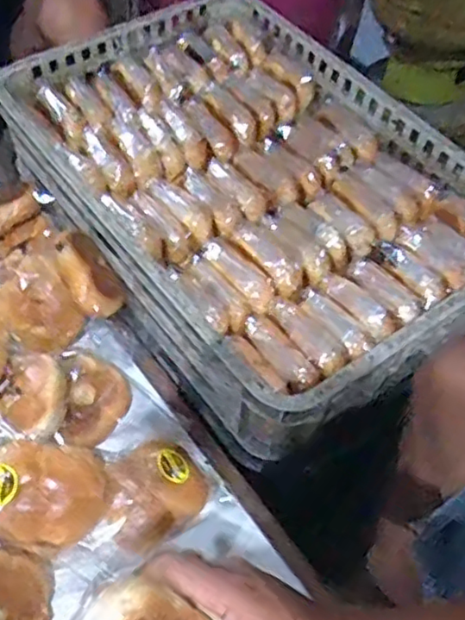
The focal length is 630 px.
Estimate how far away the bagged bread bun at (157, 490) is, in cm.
68.1
